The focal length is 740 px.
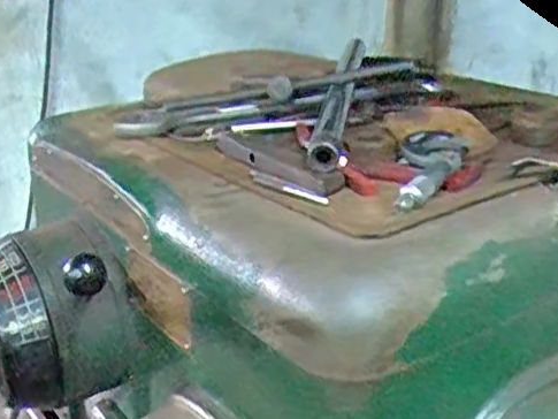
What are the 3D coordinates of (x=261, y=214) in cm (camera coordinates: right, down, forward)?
(-1.2, 0.3, 49.3)

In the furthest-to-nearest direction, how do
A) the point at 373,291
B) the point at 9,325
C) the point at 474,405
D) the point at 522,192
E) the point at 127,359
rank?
the point at 127,359, the point at 9,325, the point at 522,192, the point at 474,405, the point at 373,291

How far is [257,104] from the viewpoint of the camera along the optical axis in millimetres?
731

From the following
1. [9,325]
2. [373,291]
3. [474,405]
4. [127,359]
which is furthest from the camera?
[127,359]

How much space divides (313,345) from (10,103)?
1.709m

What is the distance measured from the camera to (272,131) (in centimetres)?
70.1

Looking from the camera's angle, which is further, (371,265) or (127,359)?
(127,359)

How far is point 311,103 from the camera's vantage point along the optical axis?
717mm

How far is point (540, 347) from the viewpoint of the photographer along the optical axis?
19.70 inches

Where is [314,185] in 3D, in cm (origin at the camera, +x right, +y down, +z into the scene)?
(2.7, -1.8, 55.0)

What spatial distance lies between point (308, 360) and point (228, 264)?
89mm

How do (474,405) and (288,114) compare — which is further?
(288,114)

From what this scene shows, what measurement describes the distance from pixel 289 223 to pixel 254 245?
2.7 centimetres

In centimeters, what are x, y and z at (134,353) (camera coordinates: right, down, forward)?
(-13.0, 12.9, 65.5)

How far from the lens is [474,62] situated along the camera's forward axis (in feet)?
6.720

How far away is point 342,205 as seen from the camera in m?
0.518

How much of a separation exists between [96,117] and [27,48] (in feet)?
4.558

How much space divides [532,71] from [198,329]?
155.3 cm

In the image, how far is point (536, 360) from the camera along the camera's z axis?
1.644 feet

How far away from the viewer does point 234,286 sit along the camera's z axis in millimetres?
478

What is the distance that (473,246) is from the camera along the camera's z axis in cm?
46.1

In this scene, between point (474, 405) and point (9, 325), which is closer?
point (474, 405)

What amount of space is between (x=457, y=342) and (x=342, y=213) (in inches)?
4.53
